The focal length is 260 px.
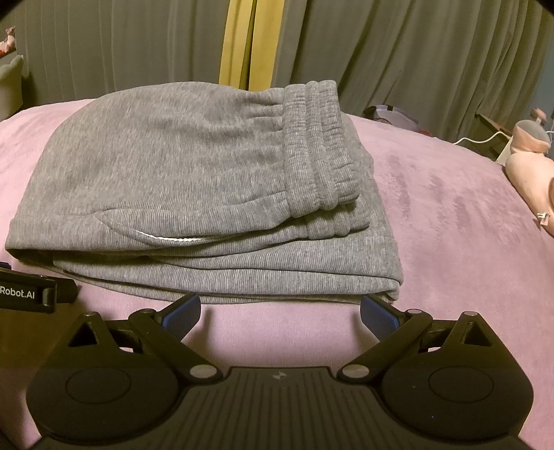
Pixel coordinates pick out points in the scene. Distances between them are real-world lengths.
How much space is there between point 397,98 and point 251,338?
4.351ft

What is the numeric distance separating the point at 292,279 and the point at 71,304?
18.8cm

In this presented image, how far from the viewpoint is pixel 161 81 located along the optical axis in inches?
38.29

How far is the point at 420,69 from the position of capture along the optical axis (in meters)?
0.92

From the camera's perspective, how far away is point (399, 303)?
0.20 m

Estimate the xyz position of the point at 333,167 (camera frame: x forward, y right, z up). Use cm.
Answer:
(17.3, 3.7, 5.0)

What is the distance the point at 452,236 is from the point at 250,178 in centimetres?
24.6

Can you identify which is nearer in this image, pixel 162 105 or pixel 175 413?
pixel 175 413

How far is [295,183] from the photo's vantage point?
0.17 meters

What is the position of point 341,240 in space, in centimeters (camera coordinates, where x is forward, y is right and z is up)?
(18.4, 4.5, -0.2)

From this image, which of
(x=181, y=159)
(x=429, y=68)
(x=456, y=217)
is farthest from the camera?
(x=429, y=68)

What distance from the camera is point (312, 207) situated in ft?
0.56

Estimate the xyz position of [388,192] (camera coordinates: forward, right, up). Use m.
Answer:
(0.297, 0.135, 0.057)

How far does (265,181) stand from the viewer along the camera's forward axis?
18.5 cm

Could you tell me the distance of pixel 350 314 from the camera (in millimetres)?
188

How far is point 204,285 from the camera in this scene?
0.568 feet

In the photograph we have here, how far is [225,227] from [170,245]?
38 mm

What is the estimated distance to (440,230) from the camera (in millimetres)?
266

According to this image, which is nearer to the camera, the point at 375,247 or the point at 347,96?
the point at 375,247

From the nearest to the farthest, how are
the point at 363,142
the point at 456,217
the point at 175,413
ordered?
1. the point at 175,413
2. the point at 456,217
3. the point at 363,142

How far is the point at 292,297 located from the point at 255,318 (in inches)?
1.25

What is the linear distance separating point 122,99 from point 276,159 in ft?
0.70

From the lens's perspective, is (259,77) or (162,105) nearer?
(162,105)
